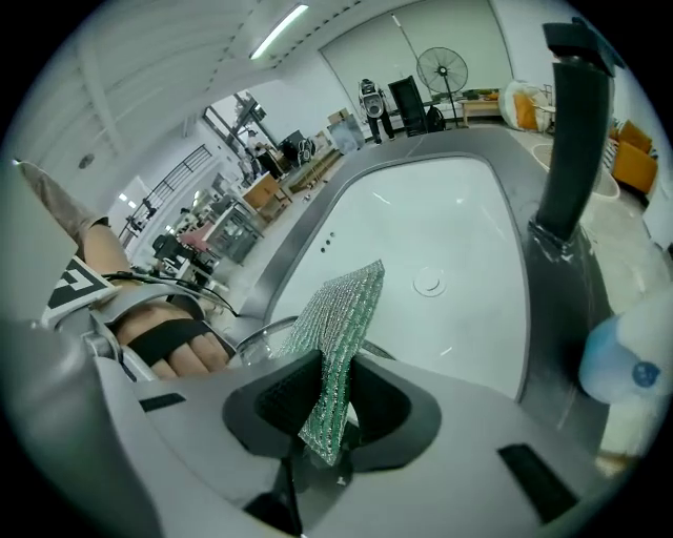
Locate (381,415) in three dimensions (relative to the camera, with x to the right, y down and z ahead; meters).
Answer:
(0.023, 0.075, 0.066)

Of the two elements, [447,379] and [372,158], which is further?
[372,158]

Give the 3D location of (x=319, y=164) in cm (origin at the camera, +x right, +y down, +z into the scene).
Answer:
(-37.9, -234.5, 296.7)

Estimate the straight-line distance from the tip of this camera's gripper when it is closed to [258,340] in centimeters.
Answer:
14.4

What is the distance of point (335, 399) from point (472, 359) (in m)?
0.242

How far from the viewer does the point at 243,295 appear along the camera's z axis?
6.588 feet

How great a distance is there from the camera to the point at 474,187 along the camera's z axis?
20.8 cm

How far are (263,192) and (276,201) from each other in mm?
400

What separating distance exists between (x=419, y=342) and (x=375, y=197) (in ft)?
1.010

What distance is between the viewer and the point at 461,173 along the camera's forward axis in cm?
21.9

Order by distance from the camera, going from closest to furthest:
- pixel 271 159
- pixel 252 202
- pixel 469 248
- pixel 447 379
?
pixel 447 379 → pixel 469 248 → pixel 252 202 → pixel 271 159

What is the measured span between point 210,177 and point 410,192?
5.314 meters

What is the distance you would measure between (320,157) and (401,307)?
12.269 ft

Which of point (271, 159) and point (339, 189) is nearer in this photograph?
point (339, 189)

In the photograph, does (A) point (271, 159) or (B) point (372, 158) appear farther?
(A) point (271, 159)

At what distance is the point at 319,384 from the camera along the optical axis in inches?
3.72

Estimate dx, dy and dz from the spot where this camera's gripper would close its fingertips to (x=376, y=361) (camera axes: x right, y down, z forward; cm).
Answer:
(3.1, -0.1, -2.1)

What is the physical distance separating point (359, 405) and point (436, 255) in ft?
0.988

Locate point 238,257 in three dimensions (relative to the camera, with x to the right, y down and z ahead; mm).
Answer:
(-1789, -299, 2596)

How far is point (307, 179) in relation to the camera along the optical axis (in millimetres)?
2910

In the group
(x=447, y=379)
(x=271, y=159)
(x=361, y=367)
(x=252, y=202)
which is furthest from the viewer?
(x=271, y=159)

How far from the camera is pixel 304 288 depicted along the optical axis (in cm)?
25.8

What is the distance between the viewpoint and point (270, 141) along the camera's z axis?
354.7 cm

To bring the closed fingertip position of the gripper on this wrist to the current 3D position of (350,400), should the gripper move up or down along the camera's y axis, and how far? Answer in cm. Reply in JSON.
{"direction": "down", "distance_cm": 3.6}

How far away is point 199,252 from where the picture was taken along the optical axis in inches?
94.31

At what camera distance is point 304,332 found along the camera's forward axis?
12.1cm

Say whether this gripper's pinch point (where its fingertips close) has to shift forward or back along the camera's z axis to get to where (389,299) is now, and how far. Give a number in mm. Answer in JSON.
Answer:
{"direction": "forward", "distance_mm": 192}
